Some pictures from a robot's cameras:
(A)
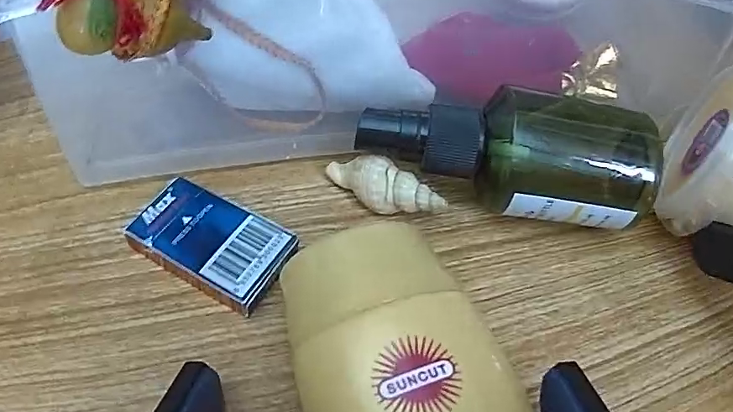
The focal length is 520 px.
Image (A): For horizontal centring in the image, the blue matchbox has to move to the right.
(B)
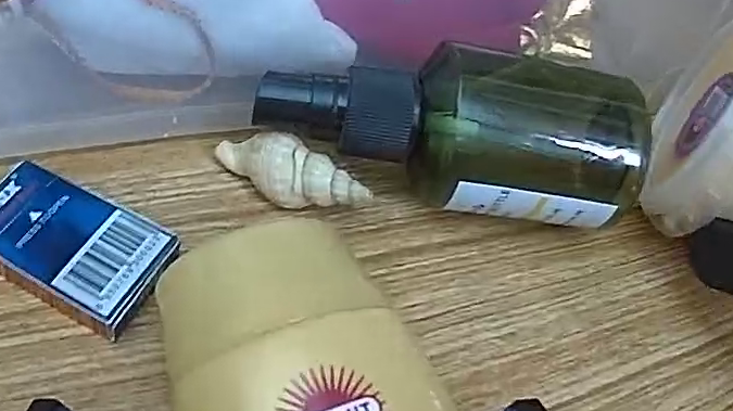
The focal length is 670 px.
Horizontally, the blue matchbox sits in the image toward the left.
